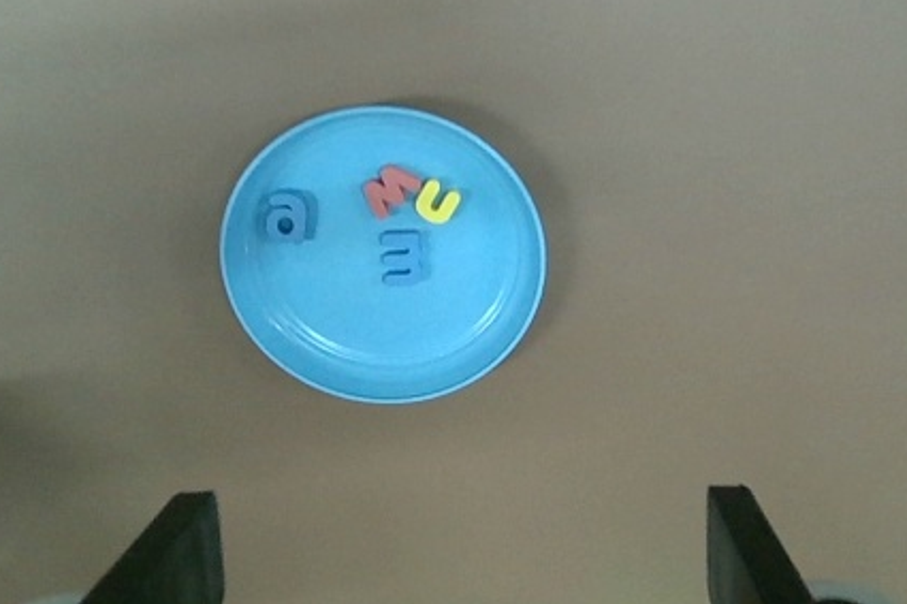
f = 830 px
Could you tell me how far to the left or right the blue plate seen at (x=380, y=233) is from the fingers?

0.073m to the left

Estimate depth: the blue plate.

0.516m

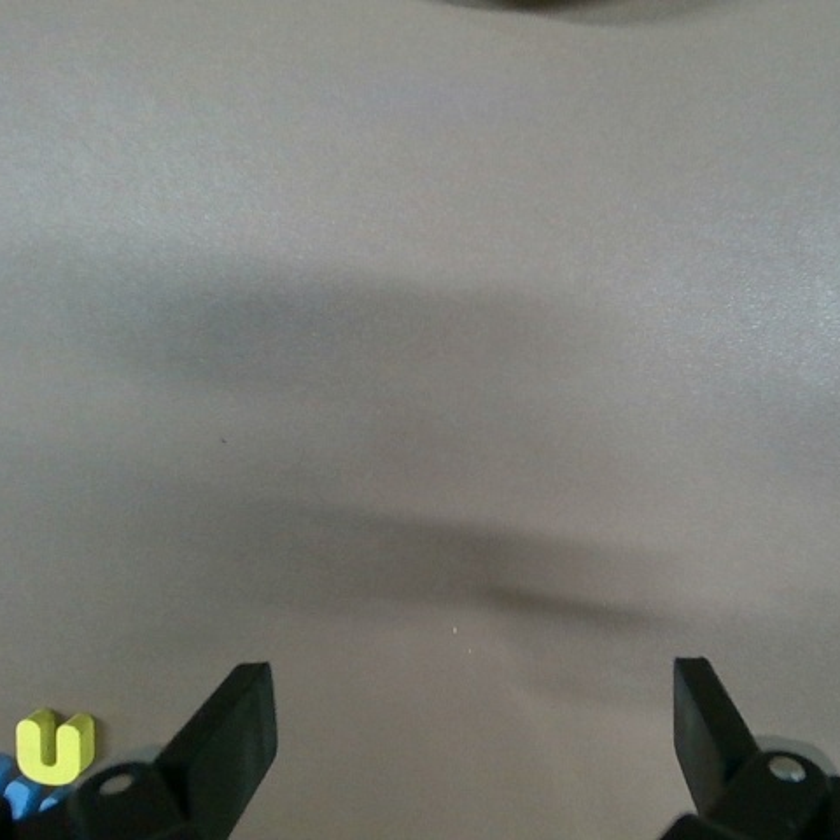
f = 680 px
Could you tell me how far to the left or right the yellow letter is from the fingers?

0.156m to the left

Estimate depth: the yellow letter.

0.241m

